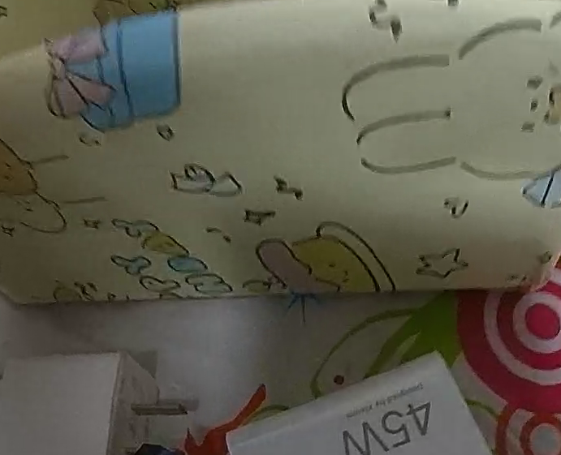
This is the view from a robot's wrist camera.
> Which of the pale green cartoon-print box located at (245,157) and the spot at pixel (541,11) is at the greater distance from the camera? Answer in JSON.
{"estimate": "pale green cartoon-print box located at (245,157)"}
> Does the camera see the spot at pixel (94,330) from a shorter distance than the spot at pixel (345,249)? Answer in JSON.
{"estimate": false}
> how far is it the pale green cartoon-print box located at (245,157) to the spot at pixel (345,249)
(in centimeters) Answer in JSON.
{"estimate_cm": 3.9}
